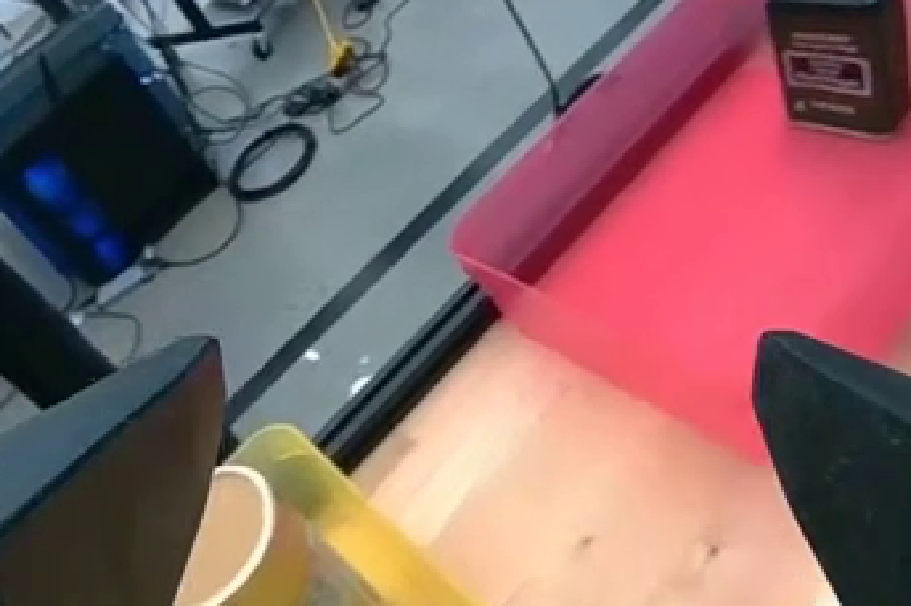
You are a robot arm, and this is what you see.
If we cropped this photo down to only its right half, would the part of the pink tray seen at 689,226 still be in it?
Answer: yes
Would shoving the dark box seen at 835,9 rightward bring it closer to the middle of the picture?
Answer: no
From which side should air be blown at the dark box seen at 835,9 to move it toward the photo's middle, left or right?
Answer: right
Splitting the image down the middle, would the left piece hold more or less of the pink tray seen at 689,226 than the right piece?
Answer: less
